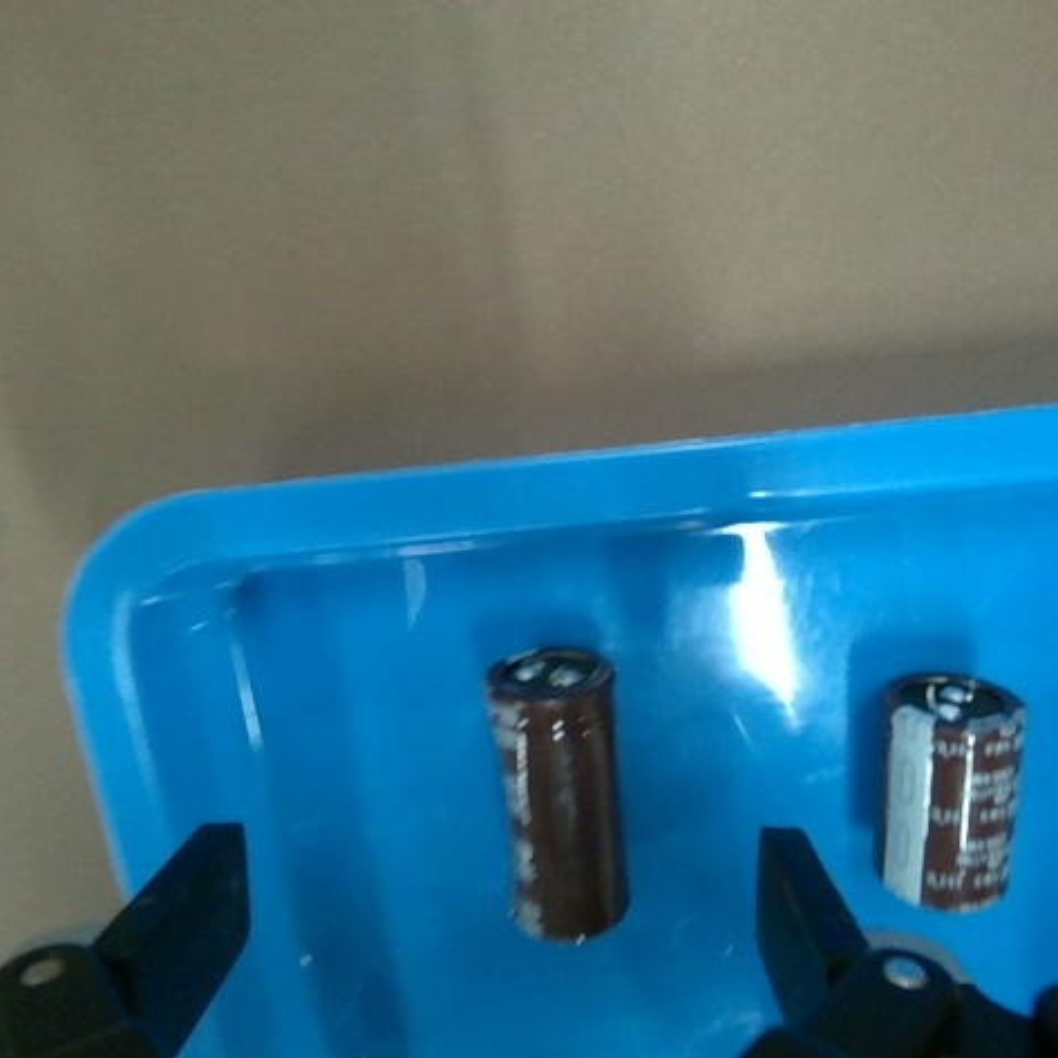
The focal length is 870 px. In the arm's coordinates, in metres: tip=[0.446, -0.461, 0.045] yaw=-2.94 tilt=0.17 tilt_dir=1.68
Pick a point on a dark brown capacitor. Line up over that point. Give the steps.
Dark brown capacitor: pixel (553, 705)
Going straight down, the gripper lands at: (511, 804)
Offset right in the picture ≈ 0.009 m
Offset up in the picture ≈ 0.025 m
Picture right, in the arm's axes = (cos(yaw), sin(yaw)) = (cos(-2.94), sin(-2.94)) = (-0.980, -0.200)
Picture up, in the arm's axes = (-sin(yaw), cos(yaw)) = (0.200, -0.980)
Move = offset right × picture right + offset up × picture up = 0.009 × (-0.980, -0.200) + 0.025 × (0.200, -0.980) = (-0.004, -0.026) m
Target = tip + move = (0.446, -0.461) + (-0.004, -0.026) = (0.442, -0.487) m
Distance to move = √((-0.004)² + (-0.026)²) = 0.026 m
Lined up to begin with (within 0.02 m)? 0.026 ≥ 0.02, so no
